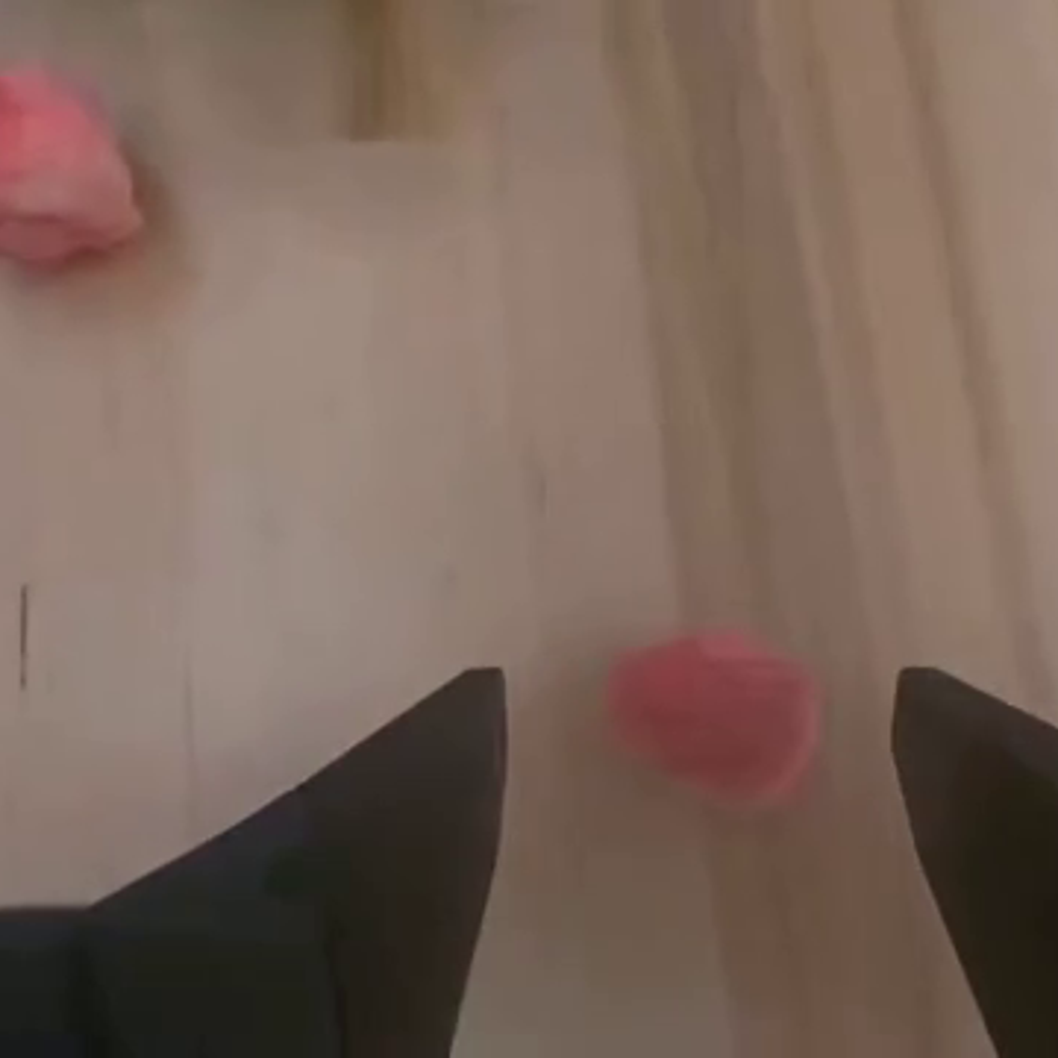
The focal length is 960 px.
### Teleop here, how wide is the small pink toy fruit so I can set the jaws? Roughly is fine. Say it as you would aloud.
Two centimetres

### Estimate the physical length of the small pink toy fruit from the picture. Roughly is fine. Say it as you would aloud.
Three centimetres

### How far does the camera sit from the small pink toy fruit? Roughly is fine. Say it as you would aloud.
Twelve centimetres

